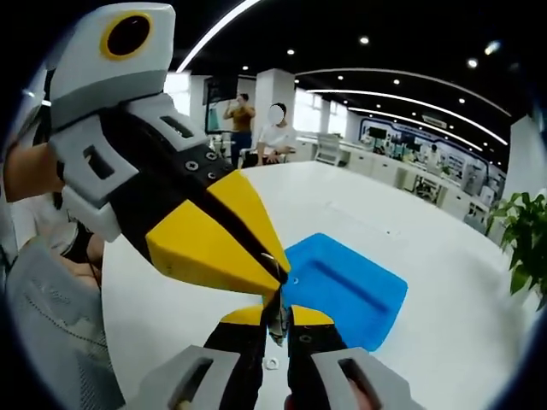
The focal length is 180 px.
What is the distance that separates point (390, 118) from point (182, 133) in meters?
6.557

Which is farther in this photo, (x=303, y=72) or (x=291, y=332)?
(x=303, y=72)

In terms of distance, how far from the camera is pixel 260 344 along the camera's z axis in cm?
6.4

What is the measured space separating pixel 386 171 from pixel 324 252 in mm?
2459

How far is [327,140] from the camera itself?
2.708 metres

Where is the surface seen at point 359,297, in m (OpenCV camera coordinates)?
(0.125, 0.122, 0.233)

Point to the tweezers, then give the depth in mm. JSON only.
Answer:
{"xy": [276, 326], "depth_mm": 87}

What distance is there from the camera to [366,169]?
235.6 centimetres

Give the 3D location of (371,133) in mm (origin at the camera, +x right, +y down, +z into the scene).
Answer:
(2608, -2293, 4084)

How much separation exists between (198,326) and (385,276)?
0.257m

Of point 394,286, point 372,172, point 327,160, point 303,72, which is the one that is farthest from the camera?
point 303,72

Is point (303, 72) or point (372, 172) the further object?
point (303, 72)

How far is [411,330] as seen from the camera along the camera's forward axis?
16.6 centimetres

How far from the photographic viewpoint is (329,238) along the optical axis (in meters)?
0.279

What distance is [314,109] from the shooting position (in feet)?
15.866

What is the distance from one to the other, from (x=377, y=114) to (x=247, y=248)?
21.767ft

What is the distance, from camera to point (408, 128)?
153.57 inches

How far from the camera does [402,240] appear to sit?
0.376 metres
